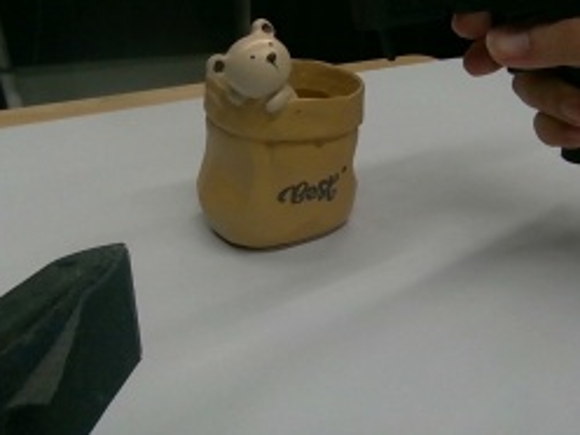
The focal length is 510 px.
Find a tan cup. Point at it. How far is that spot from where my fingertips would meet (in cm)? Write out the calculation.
Where the fingertips would meet: pixel (378, 272), depth ≈ 11.4 cm
Tan cup: pixel (277, 171), depth ≈ 23.4 cm
Ahead = object depth − fingertip depth = 23.4 − 11.4 = 12.0 cm
Right of the fingertips ≈ -3.6 cm
Down from the fingertips ≈ -3.8 cm
Distance = √(ahead² + right² + down²) = √(12.0² + (-3.6)² + (-3.8)²) = 13.1 cm
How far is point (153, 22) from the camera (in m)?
1.642
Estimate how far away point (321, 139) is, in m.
0.236
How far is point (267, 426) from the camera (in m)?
0.172
